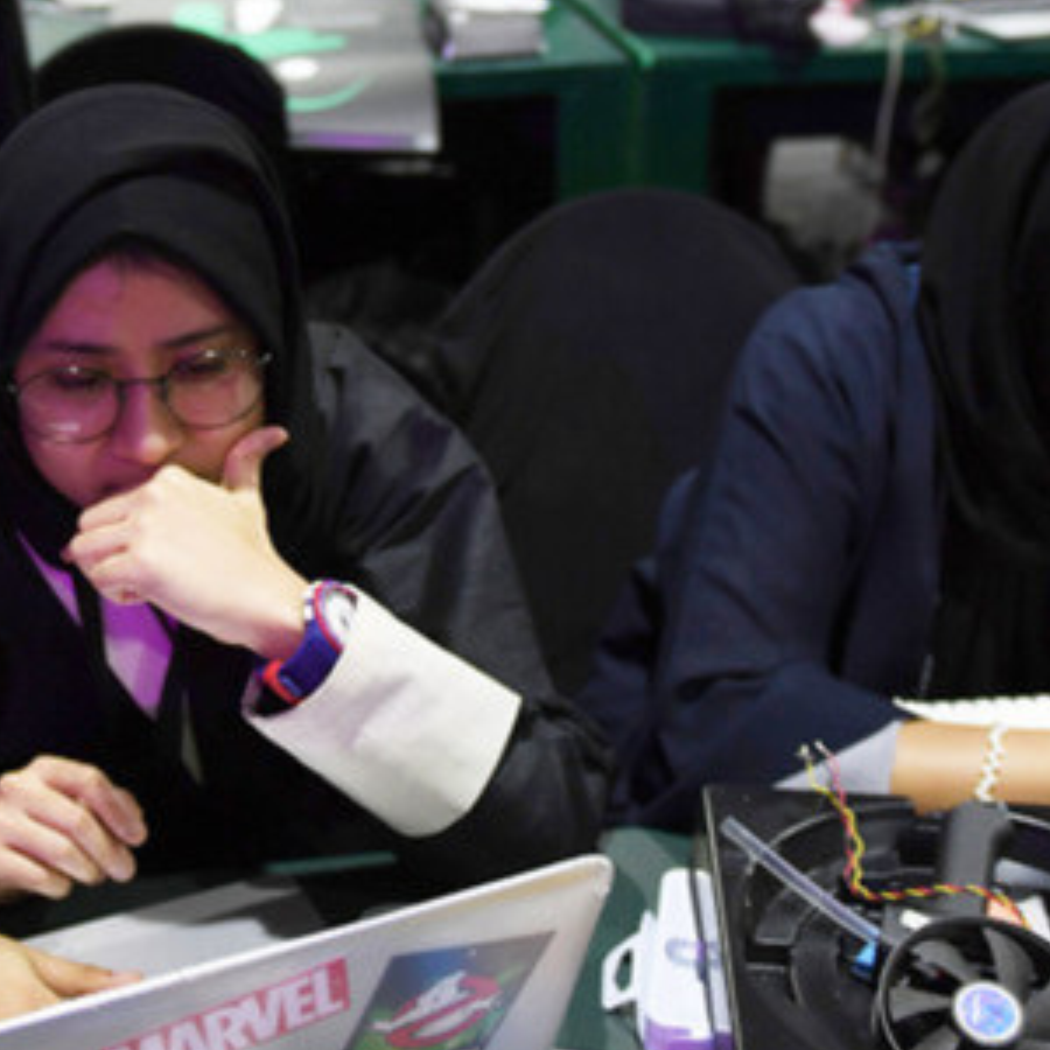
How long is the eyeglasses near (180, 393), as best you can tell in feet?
0.4 feet end to end.

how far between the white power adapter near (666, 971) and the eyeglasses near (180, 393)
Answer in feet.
Just about 1.3 feet.

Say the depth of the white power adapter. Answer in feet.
Close to 3.8 feet.

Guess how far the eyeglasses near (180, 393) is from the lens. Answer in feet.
It's about 4.1 feet away.

